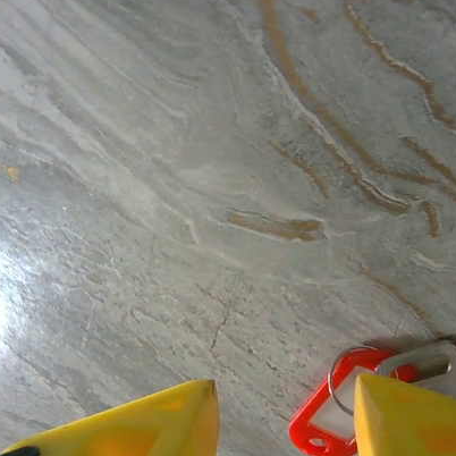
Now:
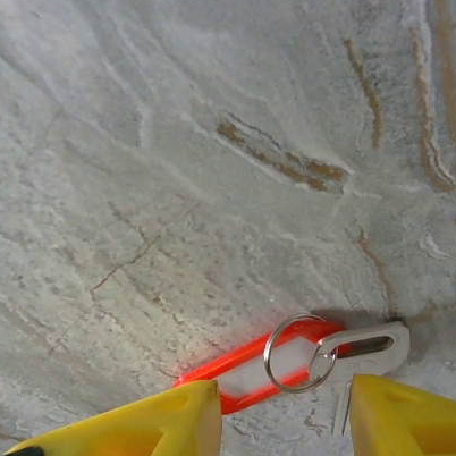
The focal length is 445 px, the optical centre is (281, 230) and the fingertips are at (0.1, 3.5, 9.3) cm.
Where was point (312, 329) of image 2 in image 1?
[365, 357]
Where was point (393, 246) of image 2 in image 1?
[392, 269]
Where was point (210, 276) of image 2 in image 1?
[274, 324]
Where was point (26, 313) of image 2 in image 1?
[183, 374]
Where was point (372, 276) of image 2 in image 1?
[393, 300]
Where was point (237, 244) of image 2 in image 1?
[279, 295]
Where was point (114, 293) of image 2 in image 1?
[223, 349]
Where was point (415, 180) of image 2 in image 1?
[373, 212]
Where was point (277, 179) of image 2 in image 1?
[278, 241]
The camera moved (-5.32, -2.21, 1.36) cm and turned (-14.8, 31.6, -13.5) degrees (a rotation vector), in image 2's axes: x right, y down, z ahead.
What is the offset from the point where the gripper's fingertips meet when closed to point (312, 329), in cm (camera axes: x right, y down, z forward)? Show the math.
Same point in image 1: (365, 357)
Lens distortion: small
Corrected for the turn = (365, 357) rotated by (14.8, -31.6, 13.5) degrees = (94, 227)
Disparity in x = 94 - 312 = -218 px
Pixels from centre = 94 - 281 = -187 px
Depth = (focal length × move right - pixels from centre × move ahead) / disparity = (445 × (-5.32) - (-187) × 1.36) / (-218) = (-2367.4 - (-254.32)) / (-218) = -2113.08 / (-218) = 9.7 cm
Right of the camera = (x - centre x) × depth / focal length = (312 - 281) × 9.7 / 445 = 0.7 cm
Down from the camera = (y - centre y) × depth / focal length = (329 - 230) × 9.7 / 445 = 2.2 cm
Offset = (right, down, depth) - fingertips = (0.7, 2.2, 9.7) - (0.1, 3.5, 9.3) = (0.6, -1.3, 0.4) cm
Is that point where the fingertips would close? maybe
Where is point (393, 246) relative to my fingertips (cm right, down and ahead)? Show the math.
Same point in image 1: (392, 269)
Lens distortion: small
Corrected for the turn = (392, 269) rotated by (14.8, -31.6, 13.5) degrees = (142, 146)
Disparity in x = 142 - 393 = -251 px
Pixels from centre = 142 - 281 = -139 px
Depth = (focal length × move right - pixels from centre × move ahead) / disparity = (445 × (-5.32) - (-139) × 1.36) / (-251) = (-2367.4 - (-189.04)) / (-251) = -2178.36 / (-251) = 8.7 cm
Right of the camera = (x - centre x) × depth / focal length = (393 - 281) × 8.7 / 445 = 2.2 cm
Down from the camera = (y - centre y) × depth / focal length = (246 - 230) × 8.7 / 445 = 0.3 cm
Offset = (right, down, depth) - fingertips = (2.2, 0.3, 8.7) - (0.1, 3.5, 9.3) = (2.1, -3.2, -0.6) cm
Is that point where the fingertips would close? no
